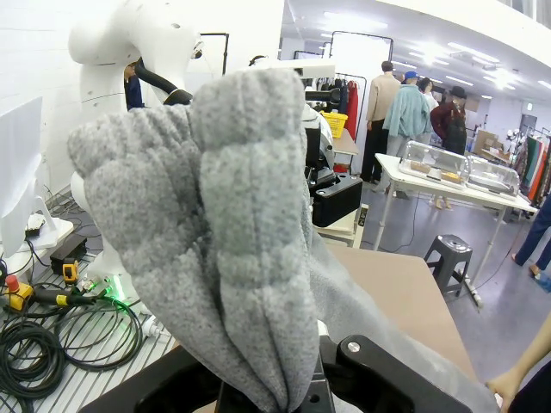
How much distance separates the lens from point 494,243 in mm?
2915

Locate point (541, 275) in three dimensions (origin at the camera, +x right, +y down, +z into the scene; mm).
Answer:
(2649, 602, 2244)

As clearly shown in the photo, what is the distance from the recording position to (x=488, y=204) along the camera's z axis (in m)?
1.616

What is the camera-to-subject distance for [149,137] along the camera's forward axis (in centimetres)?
6.4

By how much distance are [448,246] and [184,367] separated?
227.2cm

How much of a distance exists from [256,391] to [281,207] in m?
0.052

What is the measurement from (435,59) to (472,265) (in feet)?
14.551

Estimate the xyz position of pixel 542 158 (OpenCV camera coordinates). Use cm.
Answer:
(360.1, -76.3, 304.1)

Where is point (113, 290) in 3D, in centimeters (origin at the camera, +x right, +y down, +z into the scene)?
(-41.9, 19.4, 71.6)

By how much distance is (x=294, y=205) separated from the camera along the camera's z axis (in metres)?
0.063

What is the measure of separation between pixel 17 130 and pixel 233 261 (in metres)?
0.941

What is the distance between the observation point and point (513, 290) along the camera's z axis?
83.27 inches

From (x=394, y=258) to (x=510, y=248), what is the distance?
3.050 metres

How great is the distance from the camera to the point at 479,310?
6.221 ft

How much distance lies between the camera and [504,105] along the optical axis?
4.752m

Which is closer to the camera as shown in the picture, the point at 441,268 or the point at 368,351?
the point at 368,351

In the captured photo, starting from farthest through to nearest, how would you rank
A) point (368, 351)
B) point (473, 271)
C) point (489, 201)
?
point (473, 271) → point (489, 201) → point (368, 351)

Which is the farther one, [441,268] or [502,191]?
[441,268]

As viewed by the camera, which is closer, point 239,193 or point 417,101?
point 239,193

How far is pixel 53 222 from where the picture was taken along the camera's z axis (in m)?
0.882

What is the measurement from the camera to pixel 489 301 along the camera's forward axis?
198.7cm

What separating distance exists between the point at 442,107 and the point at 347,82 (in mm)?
1259

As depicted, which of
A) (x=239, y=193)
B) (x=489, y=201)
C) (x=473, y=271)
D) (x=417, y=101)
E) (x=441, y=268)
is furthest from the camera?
(x=417, y=101)
